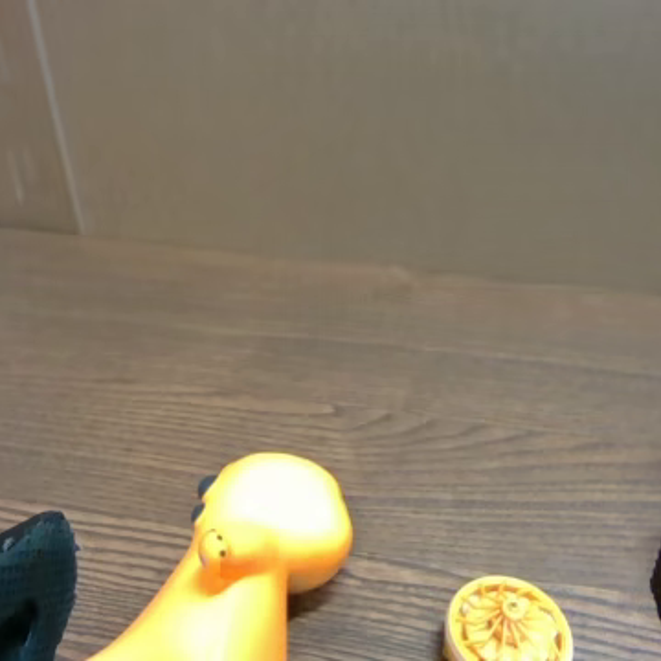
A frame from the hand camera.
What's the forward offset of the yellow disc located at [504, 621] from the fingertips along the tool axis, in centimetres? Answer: 9.8cm in the pointing direction.
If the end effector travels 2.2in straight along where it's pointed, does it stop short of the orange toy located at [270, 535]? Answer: yep
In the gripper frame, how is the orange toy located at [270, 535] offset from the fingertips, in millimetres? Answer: Using the gripper's own axes, the move from the fingertips to the orange toy located at [270, 535] is 38mm left, 102mm down and 104mm forward.
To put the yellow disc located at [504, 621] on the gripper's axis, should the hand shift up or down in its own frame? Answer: In gripper coordinates, pointing straight at the yellow disc located at [504, 621] requires the gripper to move down.
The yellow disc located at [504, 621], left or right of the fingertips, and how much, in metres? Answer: It comes to 0.056m right.
